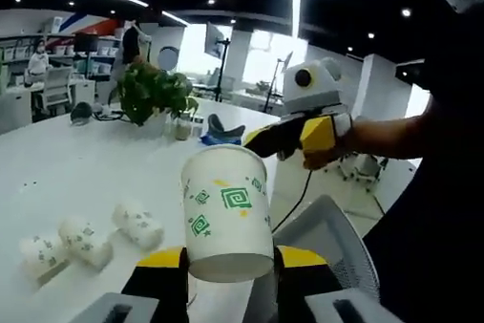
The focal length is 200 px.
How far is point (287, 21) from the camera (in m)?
4.231
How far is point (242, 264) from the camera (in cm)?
9.5
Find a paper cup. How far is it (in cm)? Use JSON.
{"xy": [229, 242], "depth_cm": 9.2}
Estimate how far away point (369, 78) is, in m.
3.729
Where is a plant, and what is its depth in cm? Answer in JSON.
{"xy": [149, 91], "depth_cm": 70.7}
